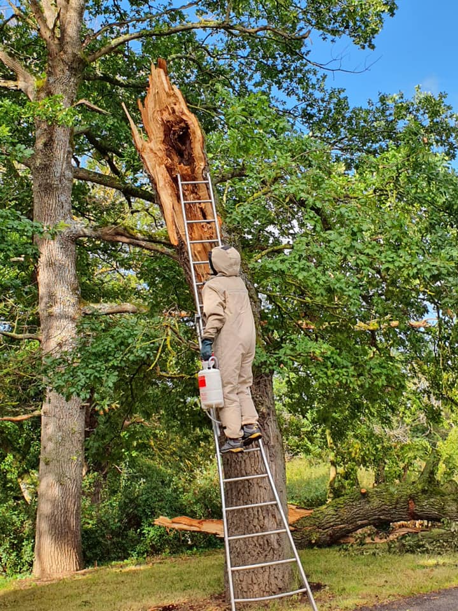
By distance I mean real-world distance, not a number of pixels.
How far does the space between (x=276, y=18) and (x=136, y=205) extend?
19.7 ft

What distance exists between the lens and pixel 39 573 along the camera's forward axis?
10562 millimetres

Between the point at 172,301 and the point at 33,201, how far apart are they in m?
4.62

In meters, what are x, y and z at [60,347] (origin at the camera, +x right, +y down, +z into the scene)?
(-2.78, 0.70, 9.73)

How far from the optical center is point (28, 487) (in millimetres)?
14125

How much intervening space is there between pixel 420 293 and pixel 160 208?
403 centimetres

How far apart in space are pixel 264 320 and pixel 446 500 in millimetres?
4634

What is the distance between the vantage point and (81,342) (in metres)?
8.04

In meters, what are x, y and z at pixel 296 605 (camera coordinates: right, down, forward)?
(0.71, 3.16, 6.23)

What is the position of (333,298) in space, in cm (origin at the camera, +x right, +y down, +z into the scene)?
(157, -11, 888)

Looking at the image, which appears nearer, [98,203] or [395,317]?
[395,317]

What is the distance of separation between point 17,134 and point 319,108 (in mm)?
6352

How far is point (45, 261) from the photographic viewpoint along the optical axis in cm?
1146

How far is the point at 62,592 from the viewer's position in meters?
8.95

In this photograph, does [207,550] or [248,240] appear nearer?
[248,240]

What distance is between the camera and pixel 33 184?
38.7 ft

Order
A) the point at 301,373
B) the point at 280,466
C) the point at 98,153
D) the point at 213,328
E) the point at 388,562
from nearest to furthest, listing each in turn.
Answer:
the point at 213,328 < the point at 280,466 < the point at 388,562 < the point at 301,373 < the point at 98,153

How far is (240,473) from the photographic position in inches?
257

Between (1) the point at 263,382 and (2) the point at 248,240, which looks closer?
(1) the point at 263,382

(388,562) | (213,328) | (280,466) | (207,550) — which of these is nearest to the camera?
(213,328)

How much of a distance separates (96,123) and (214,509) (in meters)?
8.87

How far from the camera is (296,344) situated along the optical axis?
7.33 metres

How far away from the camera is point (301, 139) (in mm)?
8211
